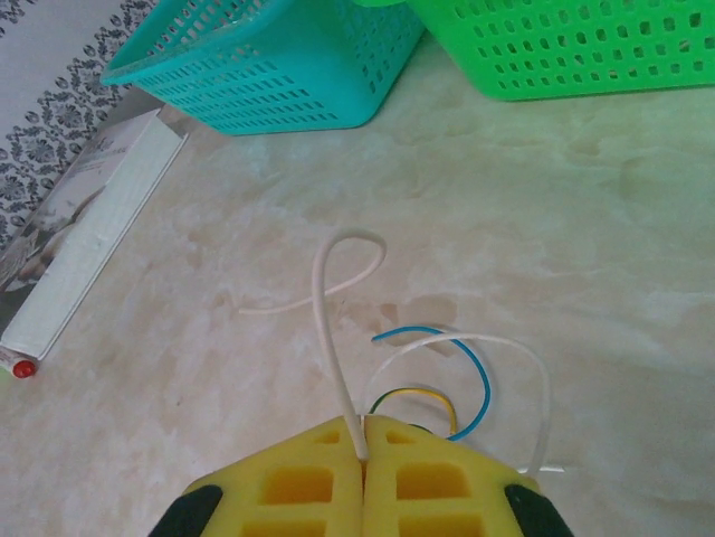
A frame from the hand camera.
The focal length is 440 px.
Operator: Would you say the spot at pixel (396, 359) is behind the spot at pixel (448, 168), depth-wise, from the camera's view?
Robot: no
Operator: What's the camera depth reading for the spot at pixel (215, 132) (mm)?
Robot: 448
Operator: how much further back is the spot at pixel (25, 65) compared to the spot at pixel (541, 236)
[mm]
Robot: 350
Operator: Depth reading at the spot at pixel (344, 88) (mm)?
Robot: 268
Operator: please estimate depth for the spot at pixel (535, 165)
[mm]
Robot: 207
